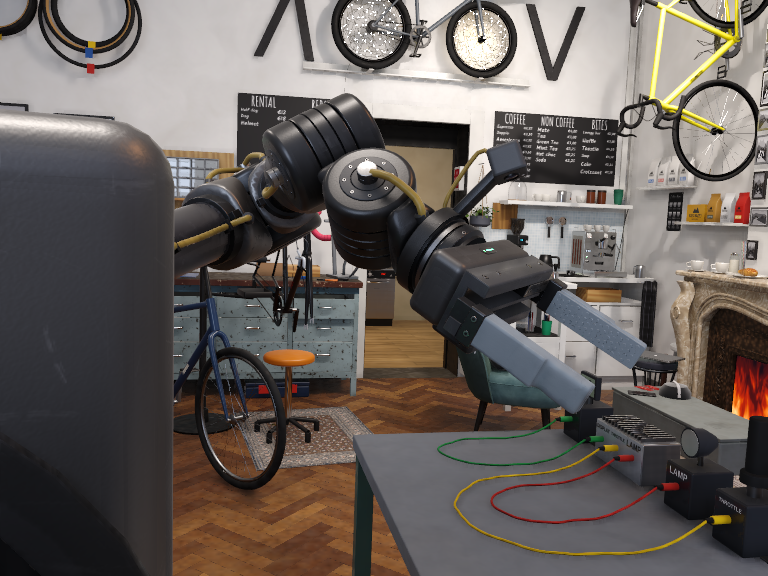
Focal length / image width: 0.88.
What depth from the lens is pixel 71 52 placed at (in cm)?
493.8

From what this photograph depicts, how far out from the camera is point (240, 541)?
2.76 m

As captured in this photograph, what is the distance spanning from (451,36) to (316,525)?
12.819 ft

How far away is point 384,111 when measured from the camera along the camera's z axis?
5.42 metres

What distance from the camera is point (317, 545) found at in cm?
275.3

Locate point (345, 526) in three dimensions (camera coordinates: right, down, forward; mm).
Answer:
(-166, 1031, 2930)

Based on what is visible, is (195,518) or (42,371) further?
(195,518)

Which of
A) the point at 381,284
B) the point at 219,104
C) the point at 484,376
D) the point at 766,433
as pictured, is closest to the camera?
the point at 766,433

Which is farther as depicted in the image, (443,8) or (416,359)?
(416,359)

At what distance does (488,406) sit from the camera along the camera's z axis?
4.91 metres

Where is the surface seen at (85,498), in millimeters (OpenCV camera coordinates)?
(-35, 25, 80)

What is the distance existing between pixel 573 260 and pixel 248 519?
3.79 m

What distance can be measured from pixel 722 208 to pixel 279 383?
3.32 metres

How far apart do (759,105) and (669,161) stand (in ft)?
2.95

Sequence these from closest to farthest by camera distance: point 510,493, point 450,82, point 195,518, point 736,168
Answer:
point 510,493, point 195,518, point 736,168, point 450,82

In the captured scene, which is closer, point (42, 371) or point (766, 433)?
point (42, 371)

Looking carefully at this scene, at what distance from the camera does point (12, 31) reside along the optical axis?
186.97 inches

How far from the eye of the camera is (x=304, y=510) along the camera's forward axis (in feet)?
10.08

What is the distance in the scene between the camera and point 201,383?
3.44 metres

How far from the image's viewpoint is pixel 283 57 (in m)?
5.23

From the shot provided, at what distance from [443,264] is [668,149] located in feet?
18.10

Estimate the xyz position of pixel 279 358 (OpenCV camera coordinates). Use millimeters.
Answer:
(-605, 408, 3927)

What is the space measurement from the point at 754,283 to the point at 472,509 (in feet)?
10.65
